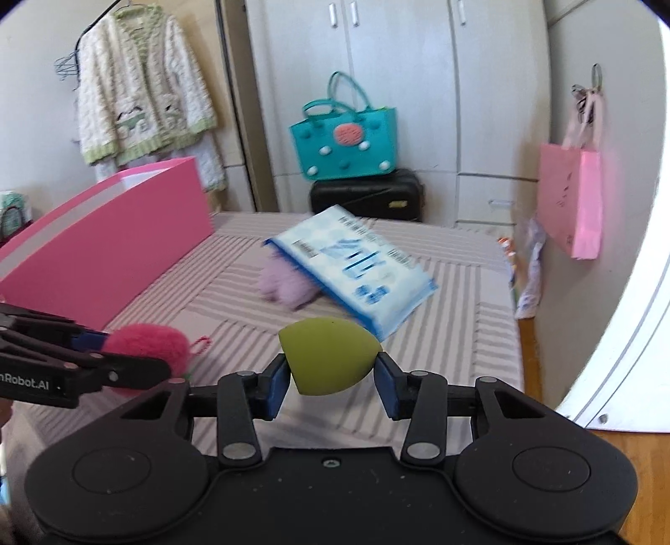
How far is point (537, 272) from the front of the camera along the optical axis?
934 mm

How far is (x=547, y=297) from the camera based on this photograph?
90.3 centimetres

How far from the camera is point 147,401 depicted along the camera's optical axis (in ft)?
0.252

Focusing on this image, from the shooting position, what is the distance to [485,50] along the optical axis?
68.9 cm

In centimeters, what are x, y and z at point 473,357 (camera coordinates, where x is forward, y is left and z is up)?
(19.5, -9.8, -4.6)

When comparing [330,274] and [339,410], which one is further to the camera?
[330,274]

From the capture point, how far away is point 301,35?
0.803 meters

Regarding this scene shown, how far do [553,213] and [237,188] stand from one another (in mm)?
1276

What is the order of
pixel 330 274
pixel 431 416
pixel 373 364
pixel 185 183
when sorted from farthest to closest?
1. pixel 185 183
2. pixel 330 274
3. pixel 373 364
4. pixel 431 416

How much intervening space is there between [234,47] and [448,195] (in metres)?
1.070

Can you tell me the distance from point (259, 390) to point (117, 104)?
3.854ft

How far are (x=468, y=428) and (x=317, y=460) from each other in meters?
0.134

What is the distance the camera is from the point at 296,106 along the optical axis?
3.198 feet

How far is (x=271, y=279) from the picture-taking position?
0.846 ft

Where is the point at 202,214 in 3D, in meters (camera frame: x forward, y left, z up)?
(0.380, 0.169, 0.100)

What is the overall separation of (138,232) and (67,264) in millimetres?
94

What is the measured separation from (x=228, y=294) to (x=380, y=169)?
29.55 inches

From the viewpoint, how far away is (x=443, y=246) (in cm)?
31.6

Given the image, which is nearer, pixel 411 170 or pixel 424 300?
pixel 424 300

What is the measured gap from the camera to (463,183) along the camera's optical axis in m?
1.003

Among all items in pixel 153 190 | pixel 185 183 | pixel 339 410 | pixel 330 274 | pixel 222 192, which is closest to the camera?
pixel 339 410

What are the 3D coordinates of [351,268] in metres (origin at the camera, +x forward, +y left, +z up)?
(0.243, -0.016, 0.018)

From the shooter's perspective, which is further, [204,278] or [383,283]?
[204,278]
